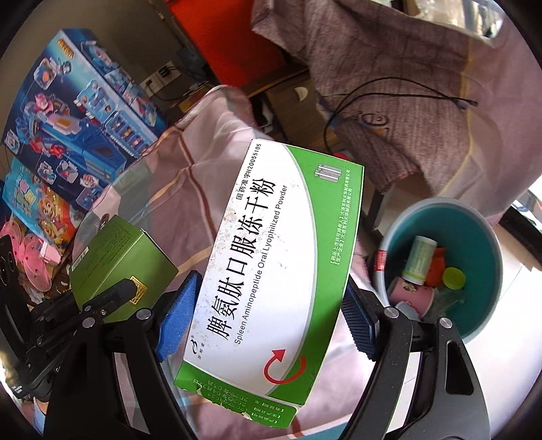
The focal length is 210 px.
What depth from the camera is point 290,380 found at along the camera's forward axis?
7.8 centimetres

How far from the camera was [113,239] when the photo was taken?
0.516 ft

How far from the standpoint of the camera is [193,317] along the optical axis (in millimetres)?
95

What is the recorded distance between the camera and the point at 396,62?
1.082 feet

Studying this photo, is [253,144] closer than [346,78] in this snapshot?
Yes

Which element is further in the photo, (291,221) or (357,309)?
(291,221)

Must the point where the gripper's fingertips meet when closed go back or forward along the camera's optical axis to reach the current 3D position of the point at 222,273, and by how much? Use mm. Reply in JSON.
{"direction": "back", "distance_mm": 30}

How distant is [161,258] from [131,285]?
0.040 metres

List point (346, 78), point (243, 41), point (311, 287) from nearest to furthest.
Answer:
point (311, 287) → point (346, 78) → point (243, 41)

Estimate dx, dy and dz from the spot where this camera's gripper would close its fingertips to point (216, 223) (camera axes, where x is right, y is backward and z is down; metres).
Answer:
(-0.082, -0.187, -0.027)

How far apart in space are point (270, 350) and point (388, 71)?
1.853 feet

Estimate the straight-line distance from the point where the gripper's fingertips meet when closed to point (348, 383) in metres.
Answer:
0.152

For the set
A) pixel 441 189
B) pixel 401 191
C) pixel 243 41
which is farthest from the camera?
pixel 401 191

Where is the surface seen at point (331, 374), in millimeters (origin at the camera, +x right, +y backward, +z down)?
(63, -157, 156)

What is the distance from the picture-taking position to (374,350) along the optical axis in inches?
2.31

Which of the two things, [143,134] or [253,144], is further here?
[143,134]

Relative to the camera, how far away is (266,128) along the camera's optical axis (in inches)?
24.28

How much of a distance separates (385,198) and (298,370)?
0.555 m

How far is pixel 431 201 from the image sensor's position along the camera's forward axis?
0.253 metres

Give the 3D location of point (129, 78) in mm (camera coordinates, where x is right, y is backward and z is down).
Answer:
(-450, -447, -453)

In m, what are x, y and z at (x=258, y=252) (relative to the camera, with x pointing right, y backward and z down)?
(-0.005, -0.101, 0.017)

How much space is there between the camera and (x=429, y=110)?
0.848 feet

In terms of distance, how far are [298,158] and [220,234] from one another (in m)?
0.061

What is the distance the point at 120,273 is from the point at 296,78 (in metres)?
0.588

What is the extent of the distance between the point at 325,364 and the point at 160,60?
103.8 cm

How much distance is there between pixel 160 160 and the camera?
49.7 cm

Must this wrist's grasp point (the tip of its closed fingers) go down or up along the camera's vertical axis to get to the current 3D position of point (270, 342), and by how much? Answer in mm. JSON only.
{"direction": "down", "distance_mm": 23}
